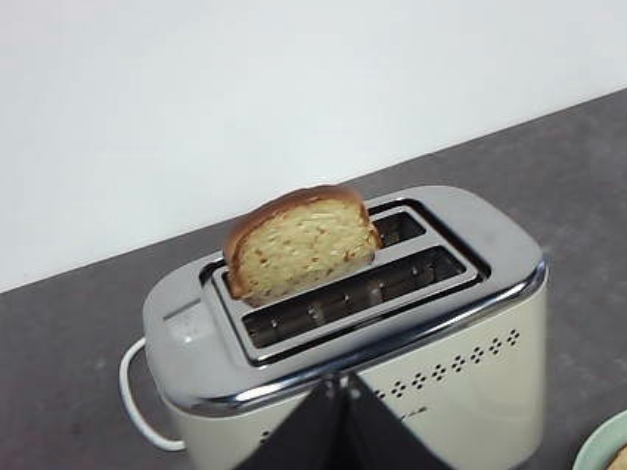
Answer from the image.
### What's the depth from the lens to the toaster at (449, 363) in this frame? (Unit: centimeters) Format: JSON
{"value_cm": 38.8}

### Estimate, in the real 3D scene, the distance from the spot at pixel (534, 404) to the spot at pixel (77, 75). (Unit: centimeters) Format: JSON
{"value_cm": 57.9}

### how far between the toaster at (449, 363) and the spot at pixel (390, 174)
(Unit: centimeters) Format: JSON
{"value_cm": 54.9}

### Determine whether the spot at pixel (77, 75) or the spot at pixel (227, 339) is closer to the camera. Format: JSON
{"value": "spot at pixel (227, 339)"}

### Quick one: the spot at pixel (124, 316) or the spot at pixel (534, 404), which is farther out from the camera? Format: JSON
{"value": "spot at pixel (124, 316)"}

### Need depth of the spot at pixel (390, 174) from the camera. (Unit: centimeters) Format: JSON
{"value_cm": 91.3}

